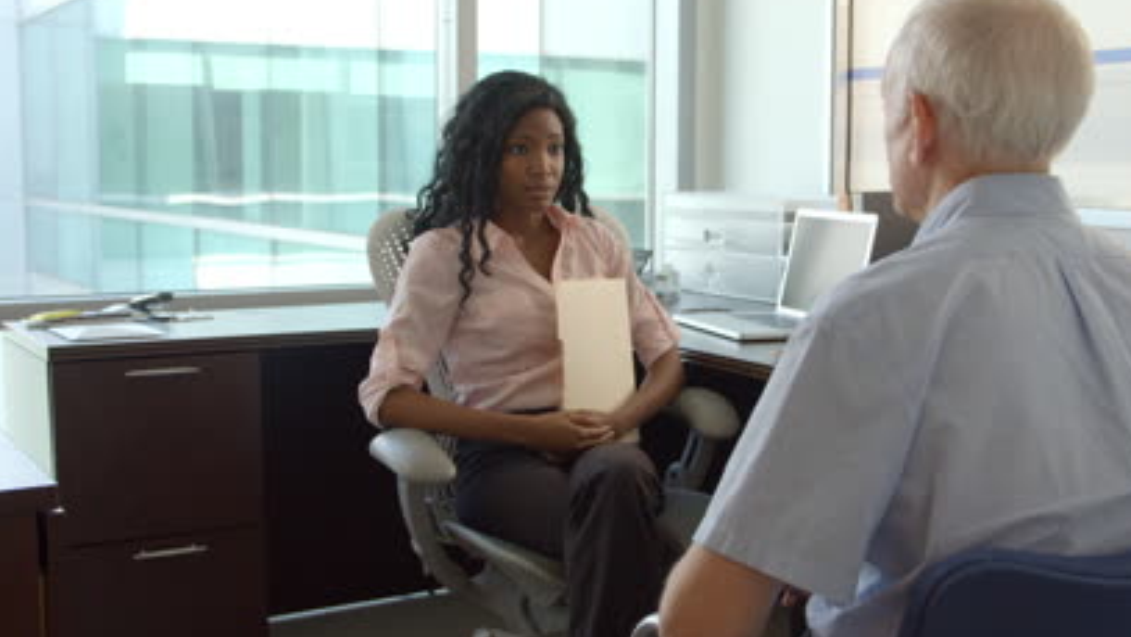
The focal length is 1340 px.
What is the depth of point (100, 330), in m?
2.745
